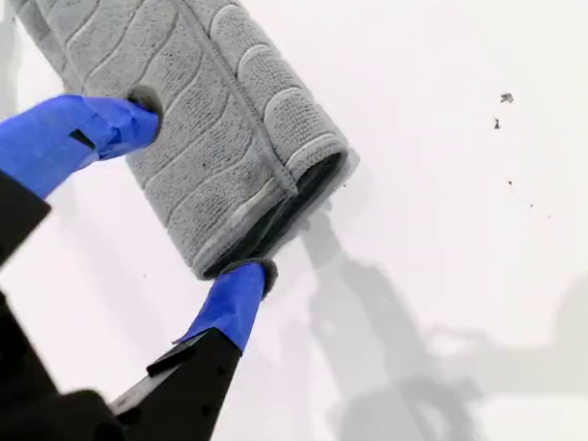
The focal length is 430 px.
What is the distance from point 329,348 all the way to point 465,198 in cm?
9.2

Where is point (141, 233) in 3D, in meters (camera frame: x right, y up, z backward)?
(-0.091, -0.007, -0.259)

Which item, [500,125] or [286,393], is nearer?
[500,125]

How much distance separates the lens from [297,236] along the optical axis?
20.3 cm

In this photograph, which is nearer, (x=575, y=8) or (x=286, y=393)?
(x=575, y=8)

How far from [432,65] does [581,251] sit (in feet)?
0.279

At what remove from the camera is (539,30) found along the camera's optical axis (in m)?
0.148

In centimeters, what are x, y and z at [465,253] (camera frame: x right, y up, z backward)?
(6.6, -1.3, -16.9)

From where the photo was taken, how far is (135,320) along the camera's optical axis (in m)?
0.270

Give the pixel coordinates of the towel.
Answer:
[221,133]

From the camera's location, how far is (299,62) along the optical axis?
19.4 centimetres

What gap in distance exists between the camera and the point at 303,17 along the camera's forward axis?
0.191 meters

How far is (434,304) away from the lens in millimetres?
177

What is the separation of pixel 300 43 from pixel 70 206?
0.188 m

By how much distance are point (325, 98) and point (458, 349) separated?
11.8 centimetres

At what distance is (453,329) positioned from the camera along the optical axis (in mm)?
175

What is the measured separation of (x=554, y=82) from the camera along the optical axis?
0.486ft
